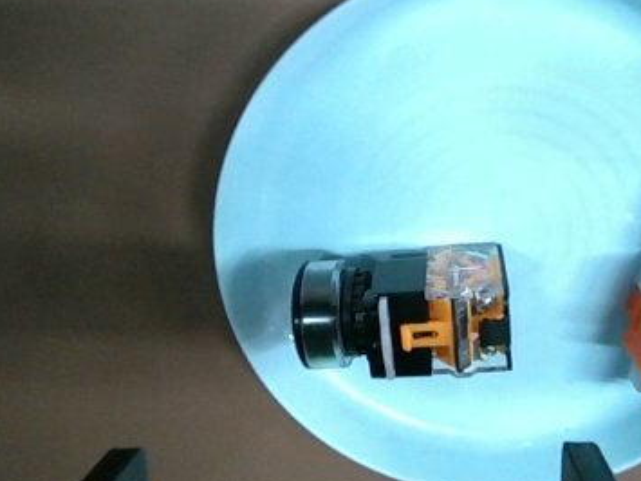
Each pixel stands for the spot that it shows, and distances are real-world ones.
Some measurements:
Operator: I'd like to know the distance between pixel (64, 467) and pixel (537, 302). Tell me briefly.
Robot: Straight line: 19.7 cm.
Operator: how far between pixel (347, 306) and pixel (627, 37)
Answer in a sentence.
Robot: The distance is about 11.9 cm.
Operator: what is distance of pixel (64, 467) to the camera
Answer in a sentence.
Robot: Pixel (64, 467) sits about 29.6 cm away.
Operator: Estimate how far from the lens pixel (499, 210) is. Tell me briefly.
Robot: 22.9 cm.
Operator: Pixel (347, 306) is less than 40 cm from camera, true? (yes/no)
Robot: yes
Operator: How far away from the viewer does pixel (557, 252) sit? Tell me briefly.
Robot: About 23.1 cm from the camera.
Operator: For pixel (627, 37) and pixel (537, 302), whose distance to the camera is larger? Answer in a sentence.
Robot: I think pixel (537, 302).
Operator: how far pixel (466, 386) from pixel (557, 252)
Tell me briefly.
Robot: approx 6.1 cm
